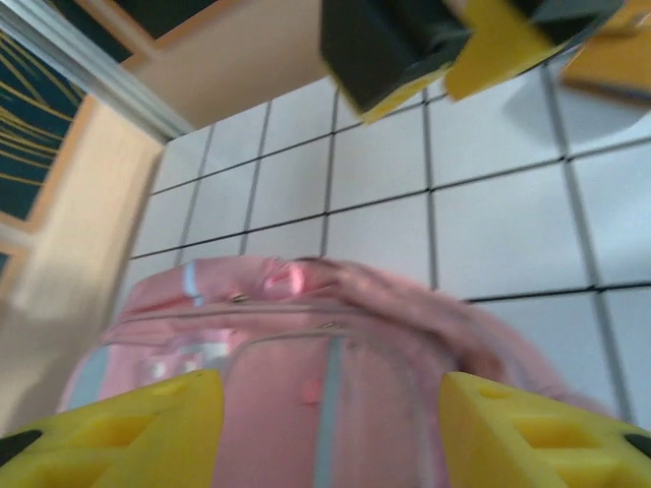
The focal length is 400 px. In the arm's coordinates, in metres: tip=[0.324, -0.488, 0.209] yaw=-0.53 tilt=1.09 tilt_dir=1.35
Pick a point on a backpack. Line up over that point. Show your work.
Backpack: at (333, 353)
Where the gripper would land: (494, 451)
Offset right in the image ≈ -0.077 m
Offset up in the image ≈ 0.057 m
Image right, in the arm's axes = (cos(yaw), sin(yaw)) = (cos(-0.53), sin(-0.53)) = (0.863, -0.506)
Image up, in the arm's axes = (-sin(yaw), cos(yaw)) = (0.506, 0.863)
Move = offset right * image right + offset up * image up = -0.077 * (0.863, -0.506) + 0.057 * (0.506, 0.863) = (-0.038, 0.088) m
New position = tip + move = (0.324, -0.488) + (-0.038, 0.088) = (0.286, -0.400) m
Distance to move = sqrt((-0.038)^2 + 0.088^2) = 0.096 m
Already lined up (within 0.02 m)? 0.096 >= 0.02, so no
